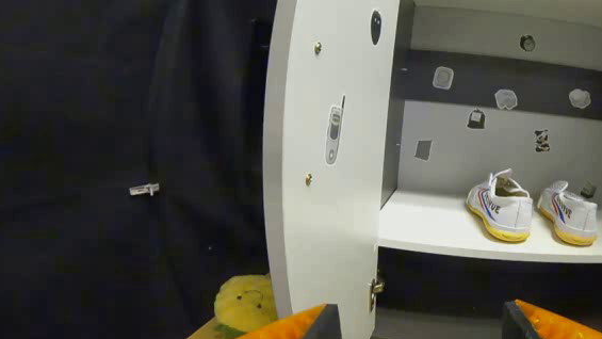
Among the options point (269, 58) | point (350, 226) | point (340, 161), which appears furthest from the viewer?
point (350, 226)

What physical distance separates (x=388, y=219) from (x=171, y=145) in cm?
75.1

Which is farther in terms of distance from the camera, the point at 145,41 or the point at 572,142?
the point at 145,41

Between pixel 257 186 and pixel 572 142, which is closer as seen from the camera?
pixel 572 142

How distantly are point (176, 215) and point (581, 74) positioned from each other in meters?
1.181

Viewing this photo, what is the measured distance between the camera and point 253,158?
934 mm

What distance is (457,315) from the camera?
48.8 centimetres

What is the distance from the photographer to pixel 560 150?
53.7 centimetres

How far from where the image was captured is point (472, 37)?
580mm

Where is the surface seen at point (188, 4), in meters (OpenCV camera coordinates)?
(-0.411, -0.563, 0.942)

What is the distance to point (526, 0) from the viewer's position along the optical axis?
1.433 ft

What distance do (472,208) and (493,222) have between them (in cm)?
10.5

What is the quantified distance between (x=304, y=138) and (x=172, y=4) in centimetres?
99.1

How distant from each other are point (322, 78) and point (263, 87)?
26.47 inches

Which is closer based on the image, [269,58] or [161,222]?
[269,58]

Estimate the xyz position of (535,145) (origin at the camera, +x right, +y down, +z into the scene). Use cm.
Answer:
(46.5, -5.1, 56.3)

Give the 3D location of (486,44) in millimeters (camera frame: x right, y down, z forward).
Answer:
(360, -293, 569)

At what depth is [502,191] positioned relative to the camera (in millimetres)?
482

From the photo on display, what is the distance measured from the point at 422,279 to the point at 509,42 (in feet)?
1.913

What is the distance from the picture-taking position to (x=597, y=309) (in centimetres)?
39.2

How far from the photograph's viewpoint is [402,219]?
0.521 metres

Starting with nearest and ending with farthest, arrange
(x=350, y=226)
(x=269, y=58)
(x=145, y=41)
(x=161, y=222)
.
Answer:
(x=269, y=58) < (x=350, y=226) < (x=145, y=41) < (x=161, y=222)

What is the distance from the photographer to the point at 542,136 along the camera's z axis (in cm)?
55.1
